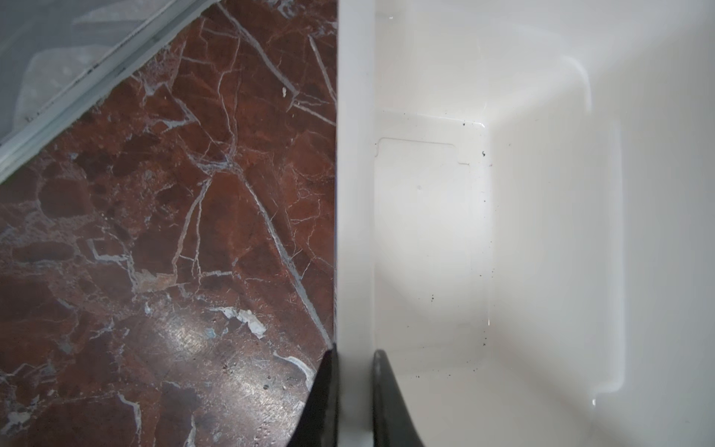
Q1. Find the real distance, not the image one, between the surface at (x=176, y=395) and the surface at (x=63, y=279). Report lengths in inches. Reply in plain English.
A1. I get 5.2 inches.

Q2. Compute the depth of the surface at (x=545, y=374) in camera coordinates. Report lengths in inches. Reply in plain English.
A2. Somewhere near 9.1 inches.

Q3. What's the camera's distance to the surface at (x=197, y=16), in inches? Reply in plain English.
A3. About 9.3 inches from the camera.

Q4. What's farther from the viewpoint: the surface at (x=104, y=196) or the surface at (x=616, y=376)? Reply in plain English.
A4. I think the surface at (x=104, y=196).

Q5. i need the depth for the surface at (x=202, y=203)
Report lengths in inches. Reply in plain English.
A5. Looks like 9.3 inches.

Q6. Tell me the distance from the camera to the surface at (x=176, y=395). Report lengths in inches. Reply in plain English.
A6. The camera is 9.0 inches from the surface at (x=176, y=395).

Q7. Looking at this photo, what's the depth of the surface at (x=63, y=279), in inches? Reply in plain English.
A7. About 8.3 inches from the camera.

